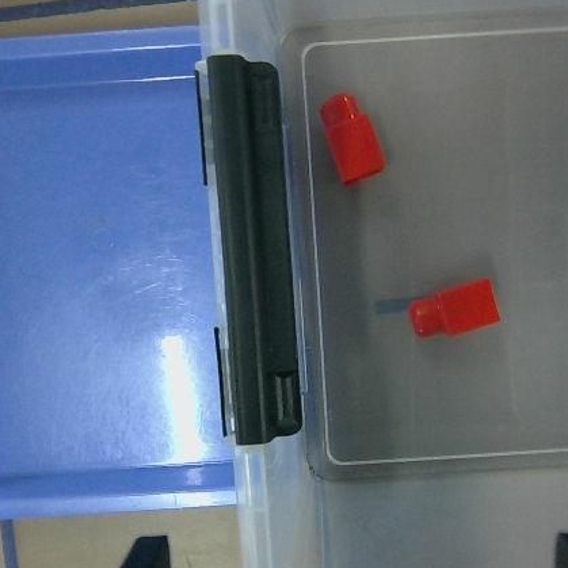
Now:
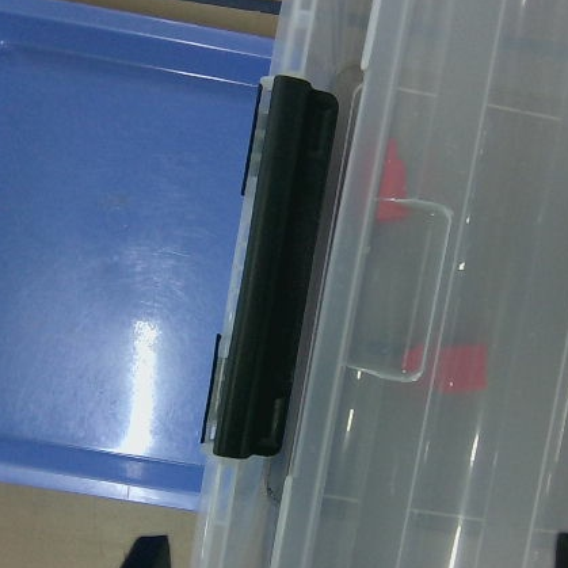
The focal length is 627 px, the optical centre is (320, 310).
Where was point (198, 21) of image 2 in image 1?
[133, 25]
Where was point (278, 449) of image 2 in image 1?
[299, 426]
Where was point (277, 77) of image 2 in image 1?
[209, 59]
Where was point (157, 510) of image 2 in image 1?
[208, 511]
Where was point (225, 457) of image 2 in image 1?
[249, 445]
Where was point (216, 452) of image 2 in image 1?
[238, 442]
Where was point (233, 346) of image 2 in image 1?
[231, 335]
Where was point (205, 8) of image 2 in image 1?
[137, 11]
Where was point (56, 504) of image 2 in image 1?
[112, 527]
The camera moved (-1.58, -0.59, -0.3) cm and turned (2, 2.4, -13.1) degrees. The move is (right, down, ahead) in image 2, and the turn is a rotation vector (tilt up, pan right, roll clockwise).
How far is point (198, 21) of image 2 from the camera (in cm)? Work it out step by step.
In image 1: (133, 25)
Lens distortion: small
Without the rotation = (133, 25) rotated by (-2, -2.4, 13.1) degrees = (175, 10)
Shift in x = 175 - 198 = -23 px
Pixels from centre = 175 - 320 = -145 px
Depth = (focal length * move right - pixels from centre * move ahead) / shift = (627 * (-1.58) - (-145) * (-0.3)) / (-23) = (-990.66 - 43.5) / (-23) = -1034.16 / (-23) = 45.0 cm
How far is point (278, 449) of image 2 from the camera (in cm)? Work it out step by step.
In image 1: (299, 426)
Lens distortion: small
Without the rotation = (299, 426) rotated by (-2, -2.4, 13.1) degrees = (244, 438)
Shift in x = 244 - 278 = -34 px
Pixels from centre = 244 - 320 = -76 px
Depth = (focal length * move right - pixels from centre * move ahead) / shift = (627 * (-1.58) - (-76) * (-0.3)) / (-34) = (-990.66 - 22.8) / (-34) = -1013.46 / (-34) = 29.8 cm
